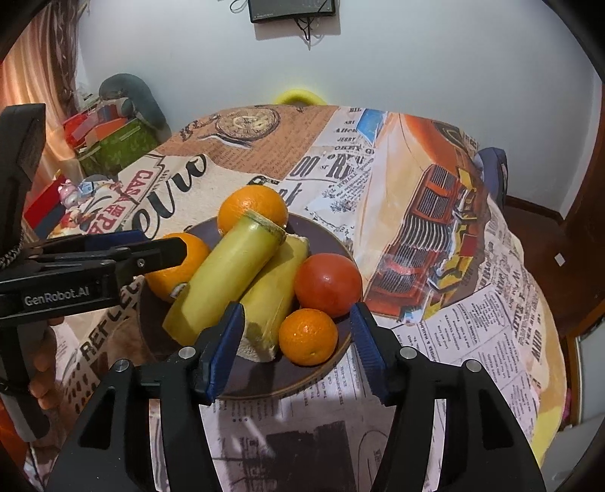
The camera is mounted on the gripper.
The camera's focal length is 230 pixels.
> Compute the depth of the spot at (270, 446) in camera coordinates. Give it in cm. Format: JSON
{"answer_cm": 11.4}
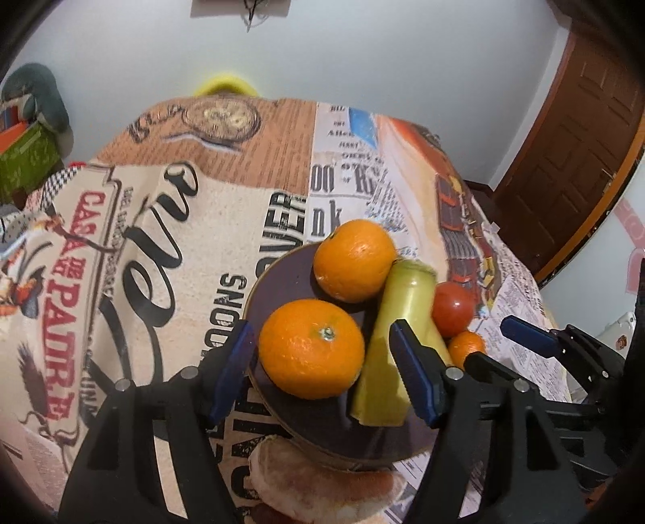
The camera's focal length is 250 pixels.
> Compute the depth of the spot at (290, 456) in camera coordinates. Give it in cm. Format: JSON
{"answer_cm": 11.5}
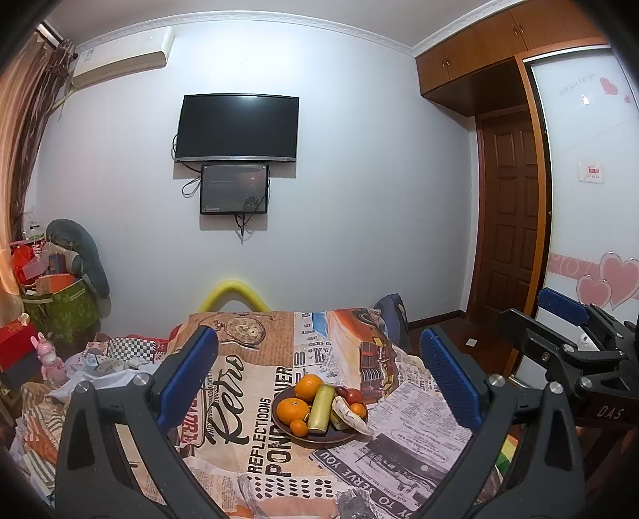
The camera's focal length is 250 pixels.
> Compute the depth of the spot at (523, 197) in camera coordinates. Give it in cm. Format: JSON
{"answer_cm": 145.9}
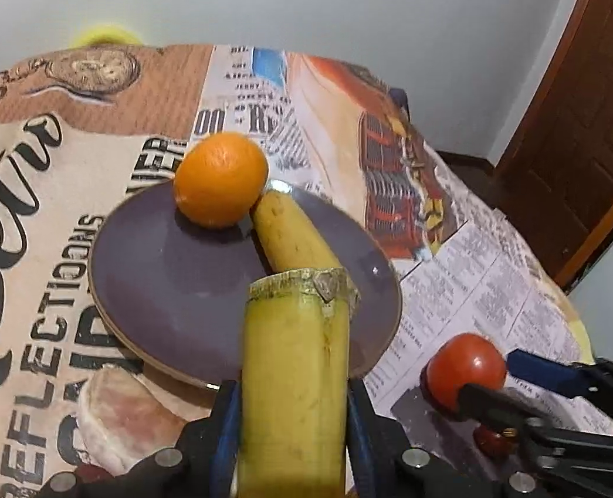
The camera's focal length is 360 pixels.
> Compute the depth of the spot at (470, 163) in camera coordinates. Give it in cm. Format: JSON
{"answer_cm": 206.1}
